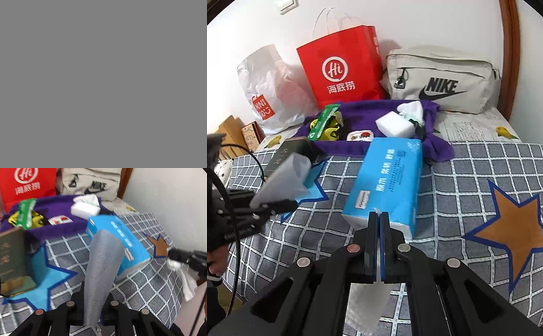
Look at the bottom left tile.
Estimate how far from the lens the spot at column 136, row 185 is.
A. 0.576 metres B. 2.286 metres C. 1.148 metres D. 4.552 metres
A.
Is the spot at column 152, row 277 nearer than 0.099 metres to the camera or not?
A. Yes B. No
B.
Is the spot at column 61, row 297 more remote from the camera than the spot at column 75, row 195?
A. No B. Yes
A.
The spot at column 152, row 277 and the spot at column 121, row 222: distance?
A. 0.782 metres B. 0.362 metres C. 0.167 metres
C.
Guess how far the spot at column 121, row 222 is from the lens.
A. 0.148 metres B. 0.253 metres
B.
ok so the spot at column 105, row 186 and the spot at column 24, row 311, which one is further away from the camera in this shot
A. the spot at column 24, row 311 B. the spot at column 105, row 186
B.
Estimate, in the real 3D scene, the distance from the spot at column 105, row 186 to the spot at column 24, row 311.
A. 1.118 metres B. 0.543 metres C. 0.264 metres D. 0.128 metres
B.
